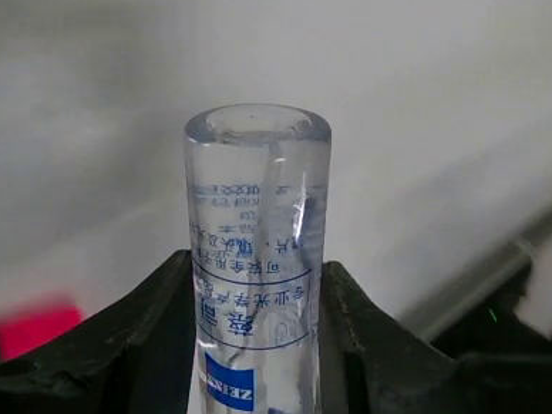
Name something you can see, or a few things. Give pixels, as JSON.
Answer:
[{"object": "clear blue-capped marker", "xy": [252, 327]}]

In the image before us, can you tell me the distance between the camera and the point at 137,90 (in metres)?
0.206

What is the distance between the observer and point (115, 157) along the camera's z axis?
0.700ft

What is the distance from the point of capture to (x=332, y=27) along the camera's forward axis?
0.260m

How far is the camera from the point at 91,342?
86 millimetres

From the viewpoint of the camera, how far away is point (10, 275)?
0.206 metres

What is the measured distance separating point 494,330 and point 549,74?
10.45 inches

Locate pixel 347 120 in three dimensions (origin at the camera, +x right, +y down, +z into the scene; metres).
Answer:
(0.039, -0.047, 0.300)

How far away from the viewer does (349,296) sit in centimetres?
10.9

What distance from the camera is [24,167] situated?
191 mm

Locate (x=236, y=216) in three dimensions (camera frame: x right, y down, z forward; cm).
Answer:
(-0.8, 0.2, 12.1)

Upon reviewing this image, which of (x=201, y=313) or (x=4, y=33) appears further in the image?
(x=4, y=33)

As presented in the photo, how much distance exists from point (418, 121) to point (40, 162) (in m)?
0.234

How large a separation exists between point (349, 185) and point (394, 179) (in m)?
0.048

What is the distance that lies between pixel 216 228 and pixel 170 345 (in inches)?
1.08

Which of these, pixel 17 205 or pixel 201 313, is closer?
pixel 201 313

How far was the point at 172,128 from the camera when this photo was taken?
225mm

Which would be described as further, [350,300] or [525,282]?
[525,282]
